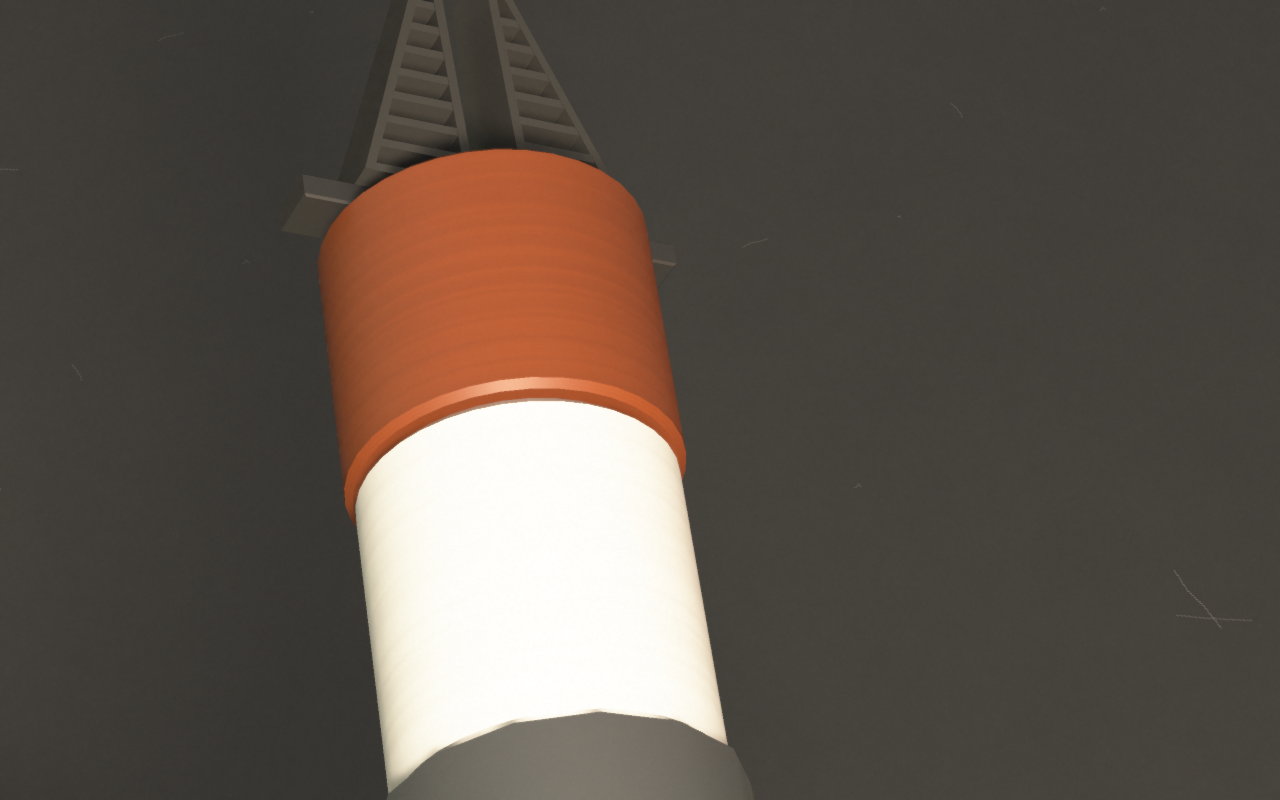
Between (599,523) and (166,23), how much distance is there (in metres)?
1.45

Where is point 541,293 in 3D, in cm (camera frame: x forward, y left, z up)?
(86.6, 2.0, 2.2)

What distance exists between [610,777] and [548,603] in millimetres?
43

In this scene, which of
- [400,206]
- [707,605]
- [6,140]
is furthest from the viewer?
[6,140]

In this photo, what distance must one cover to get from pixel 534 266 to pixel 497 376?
0.03 m

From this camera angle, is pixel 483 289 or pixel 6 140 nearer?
pixel 483 289

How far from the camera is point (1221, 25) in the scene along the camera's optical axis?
2.24 meters

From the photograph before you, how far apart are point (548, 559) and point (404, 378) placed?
56 mm

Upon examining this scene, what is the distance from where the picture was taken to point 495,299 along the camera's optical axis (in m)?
0.86

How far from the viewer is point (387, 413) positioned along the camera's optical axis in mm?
860

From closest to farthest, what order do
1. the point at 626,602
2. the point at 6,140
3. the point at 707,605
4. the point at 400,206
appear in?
the point at 626,602 < the point at 400,206 < the point at 707,605 < the point at 6,140

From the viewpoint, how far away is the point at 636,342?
87.3cm

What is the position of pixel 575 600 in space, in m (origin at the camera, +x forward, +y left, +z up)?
(0.824, 0.013, -0.039)

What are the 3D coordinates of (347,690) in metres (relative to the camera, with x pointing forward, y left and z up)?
(2.006, 0.138, -0.137)

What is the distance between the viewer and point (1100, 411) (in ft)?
6.88

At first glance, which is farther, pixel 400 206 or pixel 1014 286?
pixel 1014 286

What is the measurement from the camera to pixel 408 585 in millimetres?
839

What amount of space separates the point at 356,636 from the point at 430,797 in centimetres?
122.0

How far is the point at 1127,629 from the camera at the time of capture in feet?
6.64

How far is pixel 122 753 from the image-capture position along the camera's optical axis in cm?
198.6

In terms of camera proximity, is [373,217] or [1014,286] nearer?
[373,217]

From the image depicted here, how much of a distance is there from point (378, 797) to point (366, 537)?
3.688 feet

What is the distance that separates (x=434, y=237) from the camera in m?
0.88
